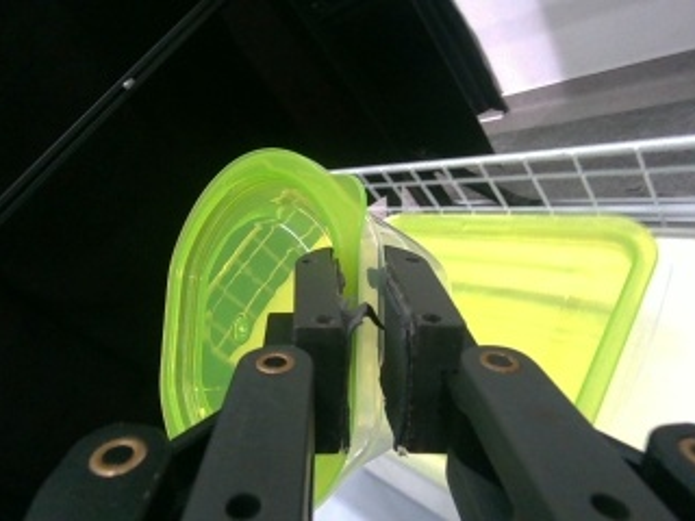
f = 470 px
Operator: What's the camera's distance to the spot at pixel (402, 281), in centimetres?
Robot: 9.6 centimetres
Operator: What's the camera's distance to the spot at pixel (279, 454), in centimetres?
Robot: 5.6 centimetres
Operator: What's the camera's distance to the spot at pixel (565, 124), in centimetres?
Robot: 167.7 centimetres
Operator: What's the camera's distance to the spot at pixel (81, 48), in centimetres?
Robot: 103.9 centimetres
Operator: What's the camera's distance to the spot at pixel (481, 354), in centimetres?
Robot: 7.7 centimetres
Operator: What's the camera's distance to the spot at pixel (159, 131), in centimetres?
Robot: 117.1 centimetres
